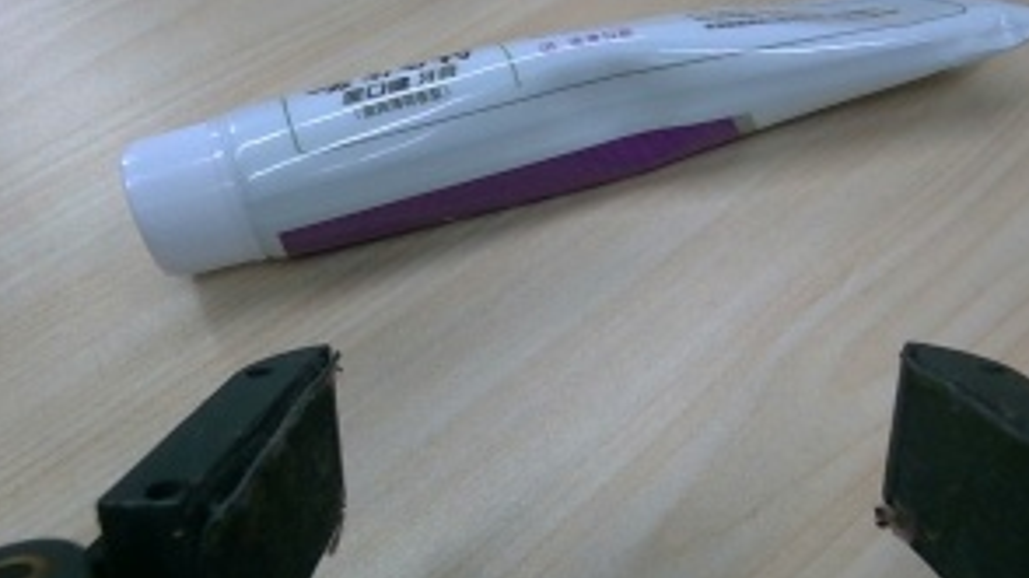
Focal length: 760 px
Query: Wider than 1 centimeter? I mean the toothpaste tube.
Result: yes
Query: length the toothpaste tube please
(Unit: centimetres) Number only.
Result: 18.9
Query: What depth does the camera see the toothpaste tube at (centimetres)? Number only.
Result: 15.4
